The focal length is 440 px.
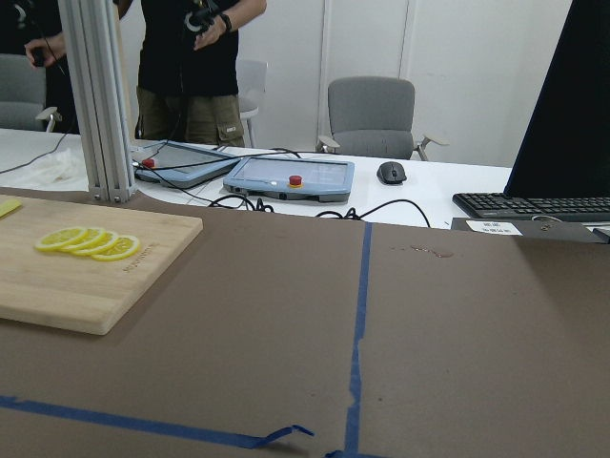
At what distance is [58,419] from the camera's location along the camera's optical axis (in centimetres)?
33.2

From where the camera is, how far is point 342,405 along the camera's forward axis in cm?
35.6

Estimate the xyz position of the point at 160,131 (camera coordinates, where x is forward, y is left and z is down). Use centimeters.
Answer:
(163.6, 54.0, -35.7)

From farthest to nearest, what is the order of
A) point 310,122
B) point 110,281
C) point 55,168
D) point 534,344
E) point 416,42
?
point 310,122 → point 416,42 → point 55,168 → point 110,281 → point 534,344

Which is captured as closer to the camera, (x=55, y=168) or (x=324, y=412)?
(x=324, y=412)

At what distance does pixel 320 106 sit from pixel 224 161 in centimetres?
149.3

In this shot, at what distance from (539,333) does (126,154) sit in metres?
0.59

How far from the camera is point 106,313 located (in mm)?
418

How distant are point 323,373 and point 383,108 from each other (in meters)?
1.90

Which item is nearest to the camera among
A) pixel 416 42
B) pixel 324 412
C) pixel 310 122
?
pixel 324 412

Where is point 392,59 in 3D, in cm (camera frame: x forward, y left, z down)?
(234.4, -45.8, -89.2)

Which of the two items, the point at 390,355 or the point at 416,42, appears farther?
the point at 416,42

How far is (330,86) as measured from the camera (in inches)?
80.18

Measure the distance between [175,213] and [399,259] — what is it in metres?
0.33

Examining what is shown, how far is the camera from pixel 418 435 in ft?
1.09

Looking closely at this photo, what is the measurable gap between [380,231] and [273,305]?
9.31 inches

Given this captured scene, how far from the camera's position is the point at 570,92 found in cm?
60.2

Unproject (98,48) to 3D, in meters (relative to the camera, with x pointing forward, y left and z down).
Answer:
(0.587, 0.277, -0.239)

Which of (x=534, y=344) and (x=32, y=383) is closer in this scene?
(x=32, y=383)

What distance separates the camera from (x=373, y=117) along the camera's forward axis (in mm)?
2128

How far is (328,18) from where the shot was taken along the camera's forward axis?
2.29 metres

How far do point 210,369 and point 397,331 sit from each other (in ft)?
0.61

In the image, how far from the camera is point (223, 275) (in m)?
0.52
